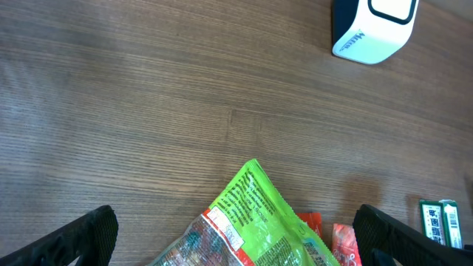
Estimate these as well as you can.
How far ahead along the tool axis is the red packet @ column 311, row 217 from the TCP, in cm?
=> 13.1
How far ahead along the tool axis is the green packet @ column 248, row 232 from the TCP, in cm?
=> 9.2
What is the lateral distance, with direction, from the gripper tips to the green packet @ column 248, row 232, in cm? Count right as positive.
=> +1.1
What direction, left or right, puts the gripper in line with the red packet @ column 311, row 217?
=> right
Teleop check: in the wrist view, should I jog up or down to line up with the green packet @ column 248, row 232, and how far, in cm? Positive means down.
=> +11.1
